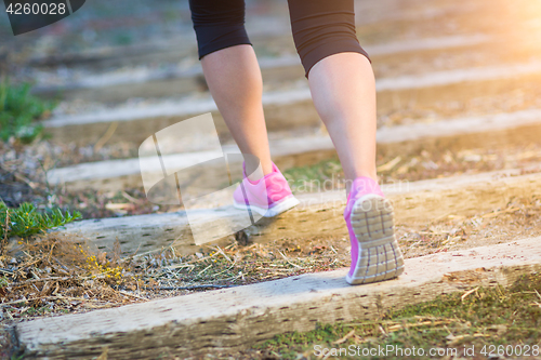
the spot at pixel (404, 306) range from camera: 1.23 metres.
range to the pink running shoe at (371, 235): 1.18 metres.
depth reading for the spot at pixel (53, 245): 1.39 metres.
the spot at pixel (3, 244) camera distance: 1.40 metres.
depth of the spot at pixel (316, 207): 1.56 metres.
